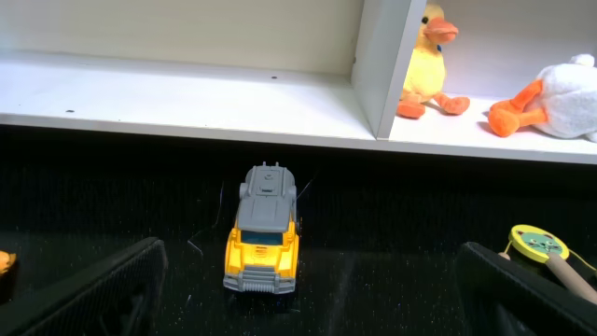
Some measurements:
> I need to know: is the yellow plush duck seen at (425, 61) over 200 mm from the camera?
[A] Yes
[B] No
A
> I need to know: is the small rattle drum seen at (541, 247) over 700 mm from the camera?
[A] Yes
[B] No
B
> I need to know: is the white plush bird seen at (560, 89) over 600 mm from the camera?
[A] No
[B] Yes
A
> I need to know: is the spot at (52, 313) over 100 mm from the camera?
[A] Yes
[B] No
B
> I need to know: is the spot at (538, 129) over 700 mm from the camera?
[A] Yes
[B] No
B
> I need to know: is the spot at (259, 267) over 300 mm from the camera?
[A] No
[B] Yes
A
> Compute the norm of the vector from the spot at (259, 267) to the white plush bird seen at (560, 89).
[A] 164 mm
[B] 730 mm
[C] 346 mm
C
